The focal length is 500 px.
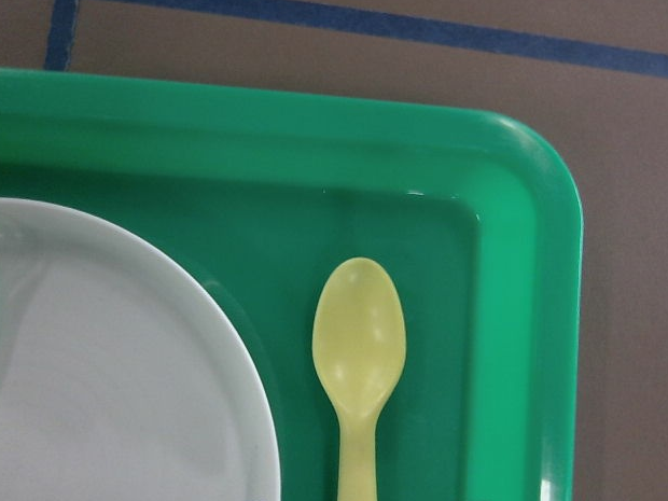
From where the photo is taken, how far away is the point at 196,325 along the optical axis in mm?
172

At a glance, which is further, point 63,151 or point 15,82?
point 63,151

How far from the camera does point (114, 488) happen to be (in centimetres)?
17.4

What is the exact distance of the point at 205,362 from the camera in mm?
175

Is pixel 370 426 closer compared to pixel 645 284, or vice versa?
pixel 370 426

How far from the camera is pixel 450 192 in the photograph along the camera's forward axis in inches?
7.47

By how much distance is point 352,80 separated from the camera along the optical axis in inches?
7.84

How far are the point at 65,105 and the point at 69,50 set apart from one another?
52 millimetres

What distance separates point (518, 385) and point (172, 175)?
5.72 inches

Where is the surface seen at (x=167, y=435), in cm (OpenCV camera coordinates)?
(-5.9, 6.6, 17.6)

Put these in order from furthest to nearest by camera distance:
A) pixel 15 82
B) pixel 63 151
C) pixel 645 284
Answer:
1. pixel 645 284
2. pixel 63 151
3. pixel 15 82

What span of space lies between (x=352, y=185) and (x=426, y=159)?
31mm

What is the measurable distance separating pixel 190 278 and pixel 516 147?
115 millimetres

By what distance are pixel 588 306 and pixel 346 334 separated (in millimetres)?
99

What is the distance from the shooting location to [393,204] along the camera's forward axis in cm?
19.2

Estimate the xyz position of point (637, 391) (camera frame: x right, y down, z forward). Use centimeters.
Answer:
(12.0, 5.6, 19.8)

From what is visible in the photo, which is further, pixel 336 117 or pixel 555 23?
pixel 555 23

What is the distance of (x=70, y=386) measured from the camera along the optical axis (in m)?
0.176

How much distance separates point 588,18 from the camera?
20.6 cm

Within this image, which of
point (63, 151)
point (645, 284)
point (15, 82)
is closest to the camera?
point (15, 82)

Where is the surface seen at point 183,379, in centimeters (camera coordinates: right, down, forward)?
(-5.3, 4.6, 17.6)

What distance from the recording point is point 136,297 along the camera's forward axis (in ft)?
0.578

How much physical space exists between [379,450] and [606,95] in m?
0.168
